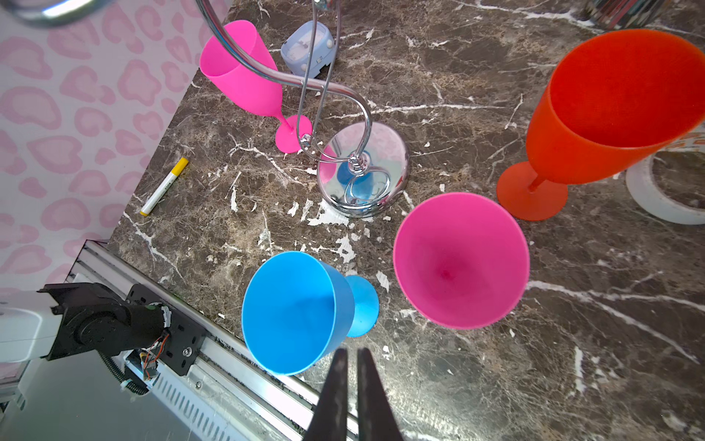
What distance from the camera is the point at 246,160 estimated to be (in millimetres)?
474

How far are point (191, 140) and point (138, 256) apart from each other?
0.250m

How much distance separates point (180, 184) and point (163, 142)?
13.8 cm

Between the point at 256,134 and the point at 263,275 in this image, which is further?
the point at 256,134

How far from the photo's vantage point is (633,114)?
7.62 inches

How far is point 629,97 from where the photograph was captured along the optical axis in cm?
19.2

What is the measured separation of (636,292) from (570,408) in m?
0.130

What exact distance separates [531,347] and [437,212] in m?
0.204

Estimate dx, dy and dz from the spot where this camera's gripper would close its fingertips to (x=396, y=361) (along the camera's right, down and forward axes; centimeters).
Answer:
(5.8, 11.2, 21.1)

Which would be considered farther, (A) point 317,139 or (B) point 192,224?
(B) point 192,224

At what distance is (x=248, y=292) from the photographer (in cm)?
20.5

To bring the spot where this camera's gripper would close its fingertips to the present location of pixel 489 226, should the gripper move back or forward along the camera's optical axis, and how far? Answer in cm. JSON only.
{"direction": "forward", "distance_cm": 8.6}

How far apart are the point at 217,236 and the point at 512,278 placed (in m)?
0.448

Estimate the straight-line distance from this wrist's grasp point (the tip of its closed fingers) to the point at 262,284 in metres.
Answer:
0.146

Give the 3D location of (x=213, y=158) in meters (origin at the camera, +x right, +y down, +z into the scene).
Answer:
(-0.280, -0.121, 0.504)

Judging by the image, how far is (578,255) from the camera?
0.277 m

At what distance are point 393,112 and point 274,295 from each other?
1.048 feet

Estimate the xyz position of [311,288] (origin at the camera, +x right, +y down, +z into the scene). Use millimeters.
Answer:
(-42, 68, 267)

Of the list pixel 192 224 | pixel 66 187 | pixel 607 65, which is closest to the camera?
pixel 607 65

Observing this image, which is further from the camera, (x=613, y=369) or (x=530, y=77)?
(x=530, y=77)

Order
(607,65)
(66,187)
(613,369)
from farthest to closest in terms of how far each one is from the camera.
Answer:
(66,187) → (613,369) → (607,65)

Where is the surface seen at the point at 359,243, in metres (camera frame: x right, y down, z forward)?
(0.013, 0.030, 0.360)

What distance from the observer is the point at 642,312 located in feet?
0.816

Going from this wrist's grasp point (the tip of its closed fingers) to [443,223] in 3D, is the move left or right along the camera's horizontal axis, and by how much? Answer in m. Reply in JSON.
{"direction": "right", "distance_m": 0.076}

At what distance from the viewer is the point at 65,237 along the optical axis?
1.738 feet

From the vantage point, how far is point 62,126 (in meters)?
0.485

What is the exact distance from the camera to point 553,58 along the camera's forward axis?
1.131 ft
